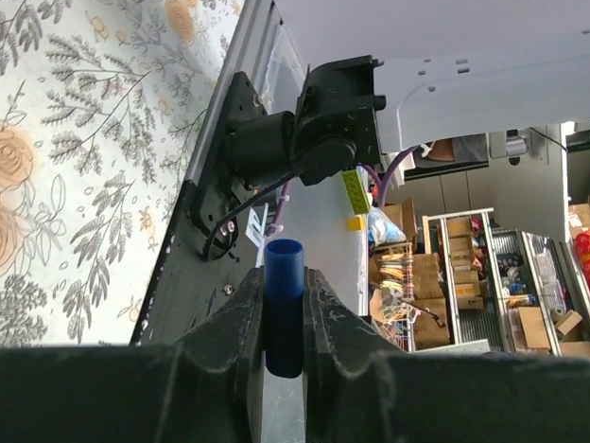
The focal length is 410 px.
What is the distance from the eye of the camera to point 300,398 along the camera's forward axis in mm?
463

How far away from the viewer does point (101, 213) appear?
0.807ft

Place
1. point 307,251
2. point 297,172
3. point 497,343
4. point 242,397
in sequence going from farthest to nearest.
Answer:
point 497,343 > point 307,251 > point 297,172 > point 242,397

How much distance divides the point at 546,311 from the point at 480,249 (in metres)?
0.906

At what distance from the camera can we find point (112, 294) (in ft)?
0.801

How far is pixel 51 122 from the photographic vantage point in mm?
223

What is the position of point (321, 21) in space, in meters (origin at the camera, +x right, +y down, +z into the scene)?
(0.039, -0.301, 0.613)

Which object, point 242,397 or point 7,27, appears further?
point 7,27

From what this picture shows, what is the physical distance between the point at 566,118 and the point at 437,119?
92mm

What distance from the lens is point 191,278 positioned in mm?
314

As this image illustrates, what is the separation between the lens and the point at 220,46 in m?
0.420

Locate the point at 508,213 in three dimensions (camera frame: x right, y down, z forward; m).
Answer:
(0.529, -0.020, 1.005)

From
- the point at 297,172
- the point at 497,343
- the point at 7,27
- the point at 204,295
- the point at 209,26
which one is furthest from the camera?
the point at 497,343

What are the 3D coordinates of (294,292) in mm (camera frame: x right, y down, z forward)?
(0, 19, 112)

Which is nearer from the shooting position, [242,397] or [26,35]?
[242,397]

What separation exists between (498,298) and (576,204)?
137.7 cm

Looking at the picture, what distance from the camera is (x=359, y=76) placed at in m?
0.330

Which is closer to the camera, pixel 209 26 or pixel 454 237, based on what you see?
pixel 209 26

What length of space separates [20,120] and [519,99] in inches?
12.44

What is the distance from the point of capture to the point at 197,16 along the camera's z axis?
0.386 metres

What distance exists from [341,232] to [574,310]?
3.482 m

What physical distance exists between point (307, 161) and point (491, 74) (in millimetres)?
149

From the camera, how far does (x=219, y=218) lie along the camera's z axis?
0.347 meters
